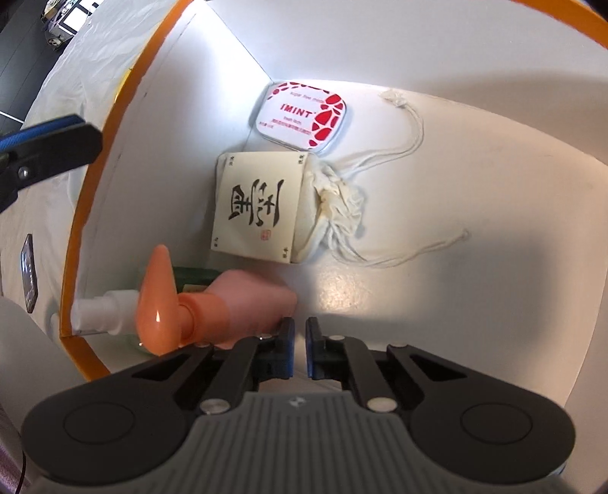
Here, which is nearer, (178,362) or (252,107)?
(178,362)

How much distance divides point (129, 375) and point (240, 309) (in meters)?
0.07

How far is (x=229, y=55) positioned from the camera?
0.489 feet

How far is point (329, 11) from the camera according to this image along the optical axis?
11.1cm

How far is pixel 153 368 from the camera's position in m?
0.07

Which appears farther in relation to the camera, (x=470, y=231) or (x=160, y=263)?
(x=470, y=231)

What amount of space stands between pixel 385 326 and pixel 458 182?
100mm

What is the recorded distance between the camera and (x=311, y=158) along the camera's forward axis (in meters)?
0.16

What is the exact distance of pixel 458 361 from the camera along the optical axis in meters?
0.15

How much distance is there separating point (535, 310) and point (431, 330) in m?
0.07

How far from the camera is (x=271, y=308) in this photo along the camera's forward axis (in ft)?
0.46

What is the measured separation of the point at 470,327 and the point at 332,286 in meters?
0.09

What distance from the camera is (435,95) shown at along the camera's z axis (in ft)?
0.52

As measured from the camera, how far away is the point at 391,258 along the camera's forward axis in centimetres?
16.6

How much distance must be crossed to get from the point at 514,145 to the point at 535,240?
64 mm

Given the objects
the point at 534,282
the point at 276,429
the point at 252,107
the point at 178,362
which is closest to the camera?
the point at 276,429

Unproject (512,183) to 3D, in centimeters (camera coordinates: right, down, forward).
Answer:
(13.6, -4.7, 14.2)

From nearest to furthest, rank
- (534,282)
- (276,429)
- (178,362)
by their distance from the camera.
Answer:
(276,429)
(178,362)
(534,282)

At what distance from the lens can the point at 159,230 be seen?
0.16 m

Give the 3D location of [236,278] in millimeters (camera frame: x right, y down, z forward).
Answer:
(-32, 10, 138)

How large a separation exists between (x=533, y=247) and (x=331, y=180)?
0.14 meters

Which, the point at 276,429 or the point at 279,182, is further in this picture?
the point at 279,182

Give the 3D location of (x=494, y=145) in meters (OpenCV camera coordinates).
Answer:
(0.127, -0.073, 0.146)
